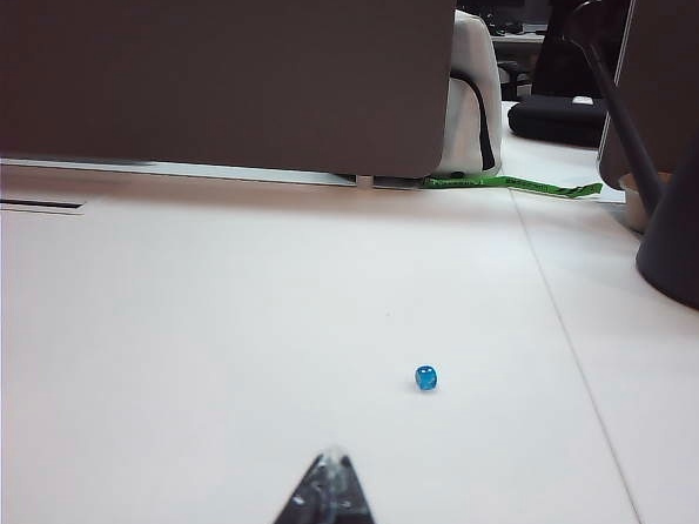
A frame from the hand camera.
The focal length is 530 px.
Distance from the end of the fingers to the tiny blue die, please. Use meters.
Roughly 0.268 m.

